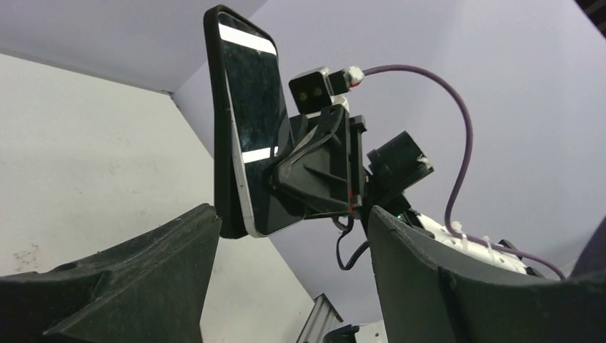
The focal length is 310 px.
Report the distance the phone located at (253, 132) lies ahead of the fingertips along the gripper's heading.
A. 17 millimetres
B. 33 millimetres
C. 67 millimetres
C
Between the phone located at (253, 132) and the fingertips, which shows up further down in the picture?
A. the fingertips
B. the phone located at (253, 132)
A
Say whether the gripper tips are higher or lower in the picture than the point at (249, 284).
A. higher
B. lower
A
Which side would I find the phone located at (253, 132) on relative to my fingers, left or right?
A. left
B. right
A
